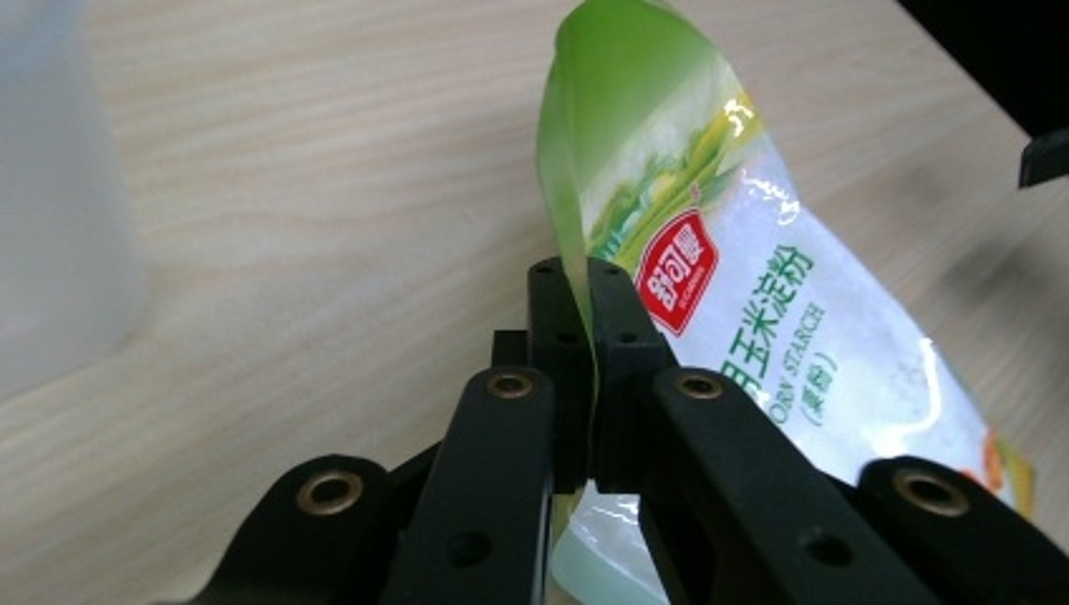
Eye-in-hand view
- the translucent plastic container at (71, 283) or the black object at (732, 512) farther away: the translucent plastic container
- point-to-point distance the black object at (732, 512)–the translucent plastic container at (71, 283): 120 millimeters
